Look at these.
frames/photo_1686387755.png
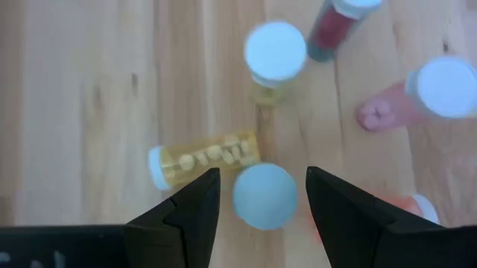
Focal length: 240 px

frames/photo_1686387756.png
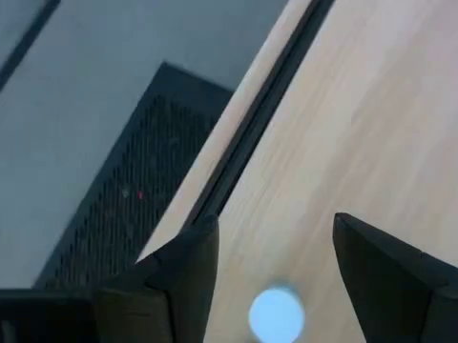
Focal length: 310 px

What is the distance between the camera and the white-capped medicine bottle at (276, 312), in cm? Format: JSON {"answer_cm": 15.8}
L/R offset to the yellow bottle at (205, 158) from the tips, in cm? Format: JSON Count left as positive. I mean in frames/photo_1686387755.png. {"left_cm": 3.4}
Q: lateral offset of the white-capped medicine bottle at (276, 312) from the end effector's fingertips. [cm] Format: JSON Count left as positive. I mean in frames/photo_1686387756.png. {"left_cm": -0.5}
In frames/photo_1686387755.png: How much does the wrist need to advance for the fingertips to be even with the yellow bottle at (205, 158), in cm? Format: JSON {"answer_cm": 4.8}
